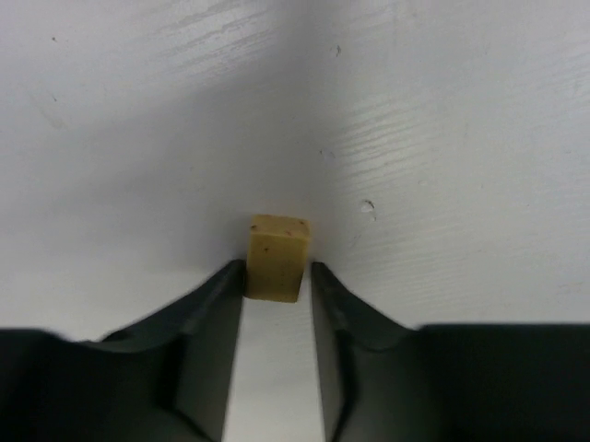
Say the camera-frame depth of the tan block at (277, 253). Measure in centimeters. 13.0 centimeters.
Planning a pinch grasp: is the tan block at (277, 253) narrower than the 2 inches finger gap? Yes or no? Yes.
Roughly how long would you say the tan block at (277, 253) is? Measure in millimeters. 33 millimeters.
